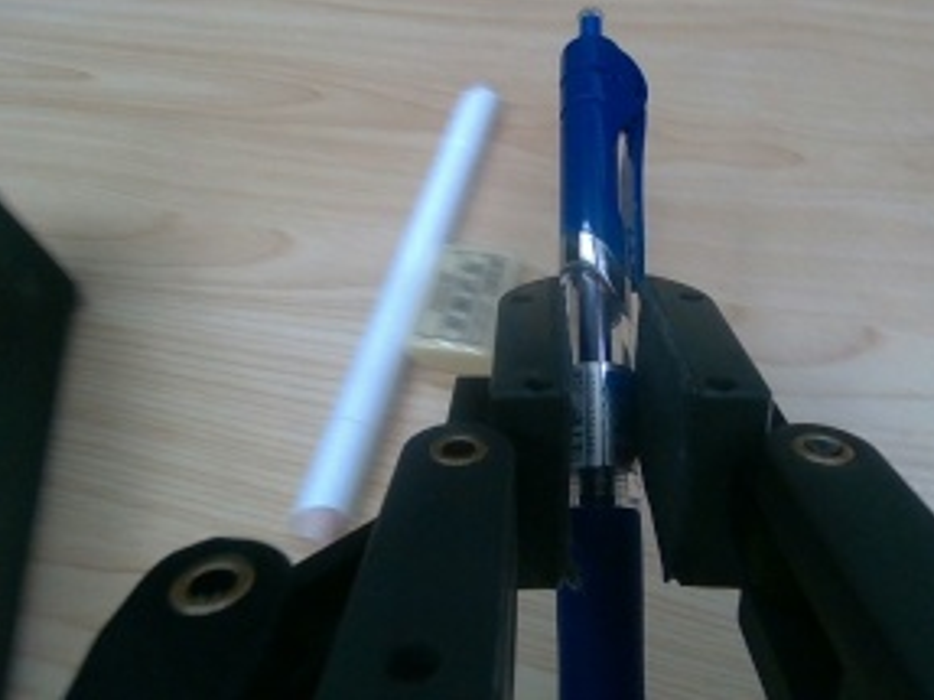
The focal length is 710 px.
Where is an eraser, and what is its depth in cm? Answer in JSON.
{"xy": [480, 271], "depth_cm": 18.5}
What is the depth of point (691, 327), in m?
0.091
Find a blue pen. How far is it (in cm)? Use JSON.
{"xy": [600, 73], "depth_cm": 14.1}
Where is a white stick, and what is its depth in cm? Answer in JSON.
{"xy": [330, 486], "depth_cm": 16.0}
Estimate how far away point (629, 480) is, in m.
0.095
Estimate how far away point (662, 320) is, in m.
0.093
